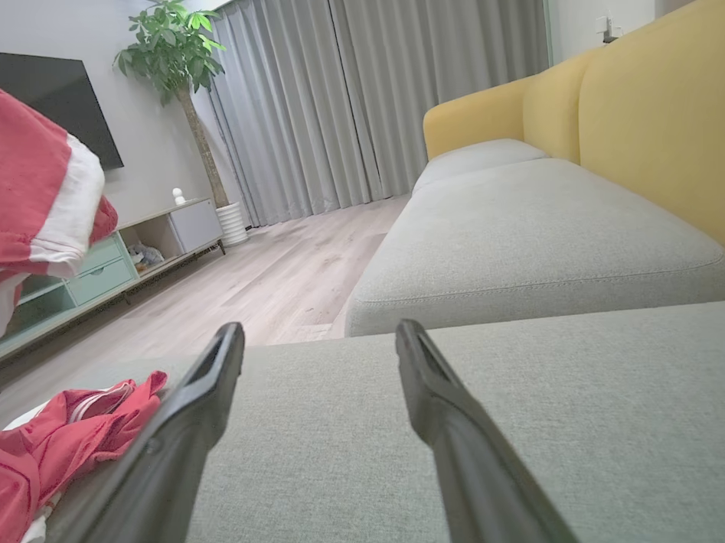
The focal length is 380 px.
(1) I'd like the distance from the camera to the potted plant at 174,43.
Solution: 105.8 in
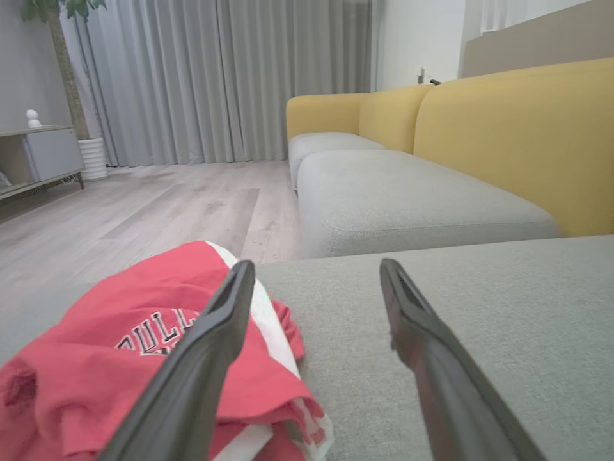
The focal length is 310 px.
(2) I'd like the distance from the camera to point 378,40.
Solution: 115.6 in
